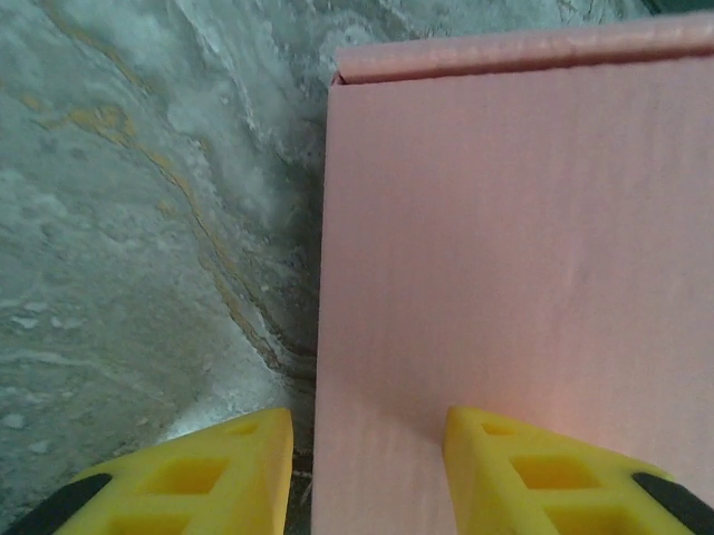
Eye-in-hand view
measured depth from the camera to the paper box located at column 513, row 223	0.087 metres
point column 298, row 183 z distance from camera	0.114 metres
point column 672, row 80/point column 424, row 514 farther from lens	Point column 424, row 514
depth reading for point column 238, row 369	0.106 metres
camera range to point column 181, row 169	0.091 metres
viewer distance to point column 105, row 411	0.085 metres
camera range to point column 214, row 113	0.096 metres
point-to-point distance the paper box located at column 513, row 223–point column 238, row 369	0.072 metres
